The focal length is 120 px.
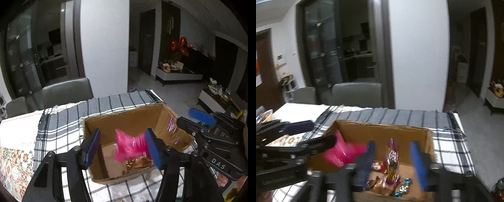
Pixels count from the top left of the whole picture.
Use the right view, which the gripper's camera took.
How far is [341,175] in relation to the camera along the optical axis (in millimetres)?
64

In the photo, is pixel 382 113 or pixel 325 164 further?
pixel 382 113

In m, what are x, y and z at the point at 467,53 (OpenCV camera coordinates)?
(2.301, -1.375, 2.349)

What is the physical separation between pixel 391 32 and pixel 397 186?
4.062 feet

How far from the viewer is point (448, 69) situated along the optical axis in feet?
3.546

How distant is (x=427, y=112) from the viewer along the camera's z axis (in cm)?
52.0

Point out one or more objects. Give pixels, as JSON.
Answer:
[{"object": "purple-and-gold foil packet", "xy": [391, 164]}]

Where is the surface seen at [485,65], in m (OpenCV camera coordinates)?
(2.060, -0.788, 1.584)

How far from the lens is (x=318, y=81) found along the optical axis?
1.808 metres

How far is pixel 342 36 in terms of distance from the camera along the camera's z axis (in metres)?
3.269

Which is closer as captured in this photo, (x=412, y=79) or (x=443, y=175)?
(x=443, y=175)

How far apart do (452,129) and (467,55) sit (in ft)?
10.419

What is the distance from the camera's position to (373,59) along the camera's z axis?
1.537 meters

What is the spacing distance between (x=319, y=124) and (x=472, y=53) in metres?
3.330

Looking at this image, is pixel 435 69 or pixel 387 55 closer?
pixel 435 69

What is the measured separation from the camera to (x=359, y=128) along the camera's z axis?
269 mm

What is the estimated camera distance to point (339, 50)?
1.413 m

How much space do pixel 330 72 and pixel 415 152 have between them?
1.816 m
